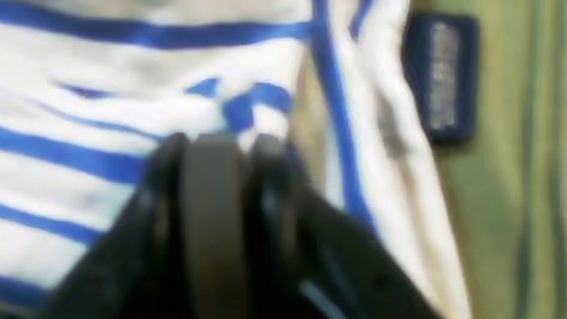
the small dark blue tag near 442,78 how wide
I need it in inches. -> 0.7 inches
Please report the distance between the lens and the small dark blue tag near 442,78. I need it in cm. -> 16.4 centimetres
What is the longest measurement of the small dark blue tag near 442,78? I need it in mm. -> 34 millimetres
